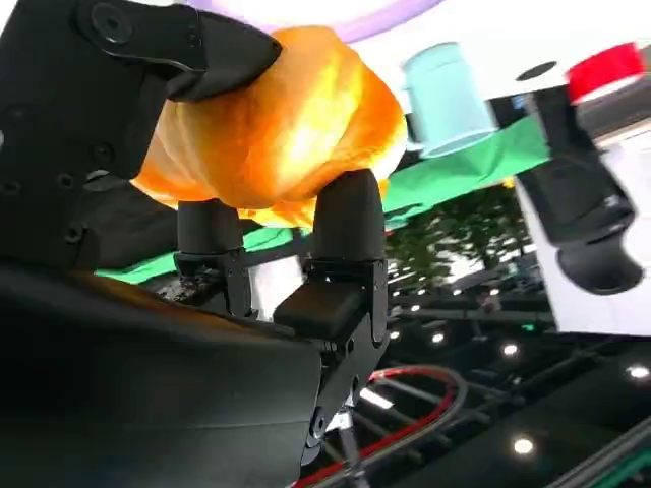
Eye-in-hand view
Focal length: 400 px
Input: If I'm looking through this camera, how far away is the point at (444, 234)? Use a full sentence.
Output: The distance from the camera to the point at (444, 234) comes out to 4.67m.
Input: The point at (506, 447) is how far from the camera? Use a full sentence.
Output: The distance between the lens and the point at (506, 447) is 3.05m.
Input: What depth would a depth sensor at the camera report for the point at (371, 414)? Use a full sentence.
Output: By my estimate, the point at (371, 414) is 4.19m from the camera.
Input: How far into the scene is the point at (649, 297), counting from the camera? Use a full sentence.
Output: The point at (649, 297) has a depth from the camera of 2.06m.
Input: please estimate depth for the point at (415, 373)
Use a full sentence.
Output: By my estimate, the point at (415, 373) is 4.79m from the camera.
